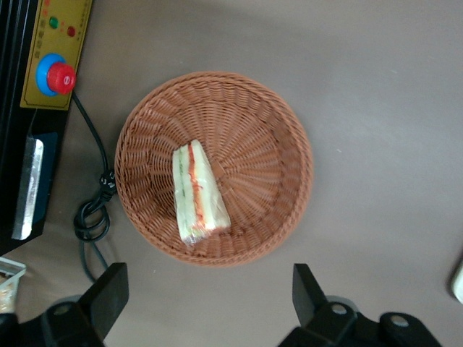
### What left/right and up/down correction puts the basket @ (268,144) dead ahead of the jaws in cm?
6.8 to the right, 5.6 up

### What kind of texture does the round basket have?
It has a woven, wicker-like texture.

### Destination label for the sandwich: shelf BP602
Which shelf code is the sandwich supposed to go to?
The sandwich should go to shelf BP602.

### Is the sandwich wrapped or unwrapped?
Wrapped in clear plastic

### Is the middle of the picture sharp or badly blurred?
Fairly sharp

